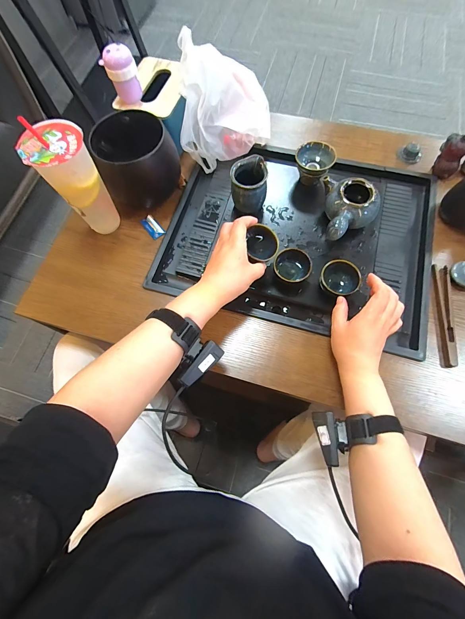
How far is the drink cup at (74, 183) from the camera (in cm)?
46.8
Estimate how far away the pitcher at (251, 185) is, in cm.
52.3
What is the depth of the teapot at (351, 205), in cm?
51.4
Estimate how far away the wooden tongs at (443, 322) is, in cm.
46.5
